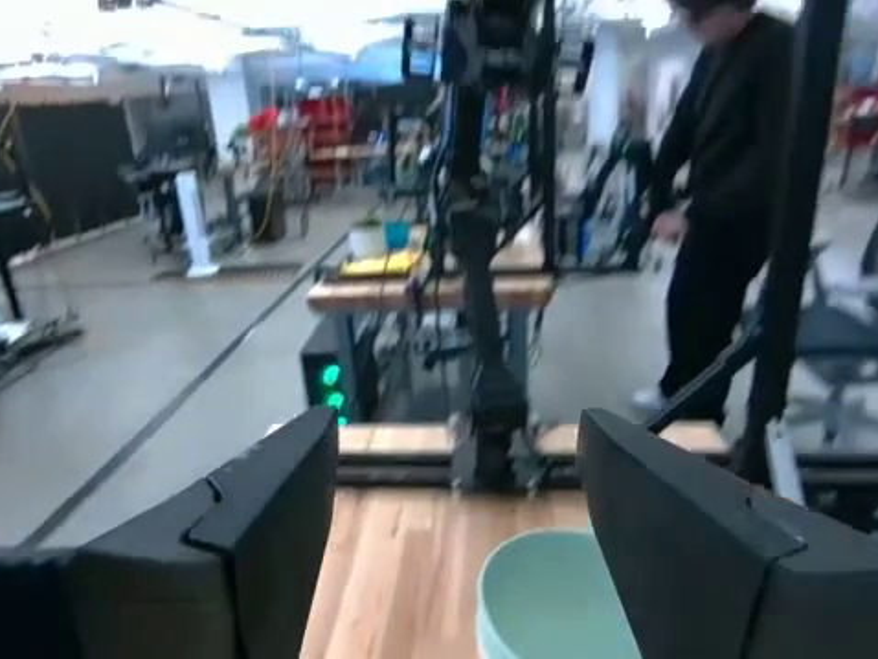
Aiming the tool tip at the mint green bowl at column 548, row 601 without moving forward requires 0.091 m to the right and 0.294 m down.
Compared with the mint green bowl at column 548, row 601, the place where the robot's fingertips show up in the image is higher.
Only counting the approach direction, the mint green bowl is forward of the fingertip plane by 0.263 m.
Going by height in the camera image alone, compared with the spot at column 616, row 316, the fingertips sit lower.
